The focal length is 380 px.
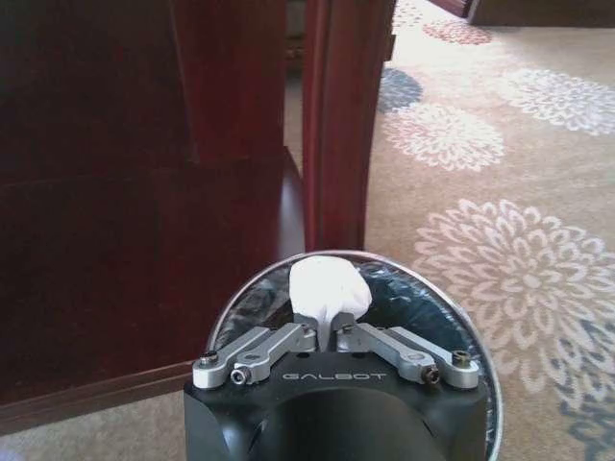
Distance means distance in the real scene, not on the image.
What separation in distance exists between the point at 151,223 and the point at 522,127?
42.49 inches

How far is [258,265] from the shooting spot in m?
0.606

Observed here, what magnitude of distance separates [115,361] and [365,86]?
1.464ft

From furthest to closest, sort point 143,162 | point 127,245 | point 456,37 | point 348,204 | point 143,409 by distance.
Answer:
point 456,37 > point 143,162 > point 127,245 > point 143,409 > point 348,204

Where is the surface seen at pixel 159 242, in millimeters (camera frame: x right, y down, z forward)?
(-238, 16, 624)

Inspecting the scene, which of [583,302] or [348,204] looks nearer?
[348,204]

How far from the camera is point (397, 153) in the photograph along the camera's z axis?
98.7 cm

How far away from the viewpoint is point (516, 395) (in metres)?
0.554

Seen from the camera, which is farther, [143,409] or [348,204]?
[143,409]

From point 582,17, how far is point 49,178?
7.681 feet

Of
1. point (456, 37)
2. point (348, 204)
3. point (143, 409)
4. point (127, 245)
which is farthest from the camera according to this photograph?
point (456, 37)

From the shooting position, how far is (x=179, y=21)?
1.933ft

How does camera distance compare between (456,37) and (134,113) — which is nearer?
(134,113)

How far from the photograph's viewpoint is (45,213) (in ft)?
2.134

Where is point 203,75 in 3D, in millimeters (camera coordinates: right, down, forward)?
(-175, -276, 656)

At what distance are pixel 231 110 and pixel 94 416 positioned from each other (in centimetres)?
54.5

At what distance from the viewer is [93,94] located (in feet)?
2.057

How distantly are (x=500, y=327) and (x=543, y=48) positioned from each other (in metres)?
1.548

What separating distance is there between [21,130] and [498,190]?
0.986 metres

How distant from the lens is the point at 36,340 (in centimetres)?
49.4

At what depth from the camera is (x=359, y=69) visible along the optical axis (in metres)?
0.339

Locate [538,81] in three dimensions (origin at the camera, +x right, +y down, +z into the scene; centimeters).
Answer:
(86.6, -55.9, 137.4)

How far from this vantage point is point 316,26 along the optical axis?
0.308 metres
